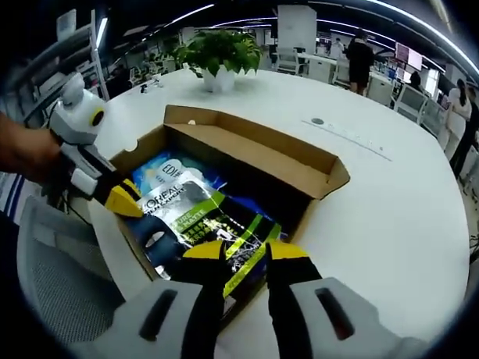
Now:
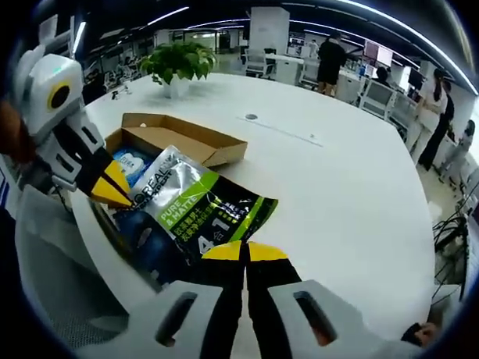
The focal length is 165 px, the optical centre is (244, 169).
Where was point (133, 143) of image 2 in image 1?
[181, 146]
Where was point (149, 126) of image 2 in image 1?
[200, 123]
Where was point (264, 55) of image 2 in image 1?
[296, 54]
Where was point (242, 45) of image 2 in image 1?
[270, 44]
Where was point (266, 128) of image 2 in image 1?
[336, 136]
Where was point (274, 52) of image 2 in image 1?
[304, 51]
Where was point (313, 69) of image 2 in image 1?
[345, 70]
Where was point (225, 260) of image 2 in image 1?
on the gripper
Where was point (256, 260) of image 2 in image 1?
on the gripper
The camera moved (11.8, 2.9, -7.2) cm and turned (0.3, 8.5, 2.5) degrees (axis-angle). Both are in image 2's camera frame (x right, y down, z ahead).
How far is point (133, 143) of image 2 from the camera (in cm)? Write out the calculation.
Match in image 1: (181, 146)
Lens distortion: too large to triangulate
Depth by eye ≈ 32.9 cm
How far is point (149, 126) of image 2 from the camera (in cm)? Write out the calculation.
Match in image 1: (200, 123)
Lens distortion: too large to triangulate
Depth by eye ≈ 41.9 cm
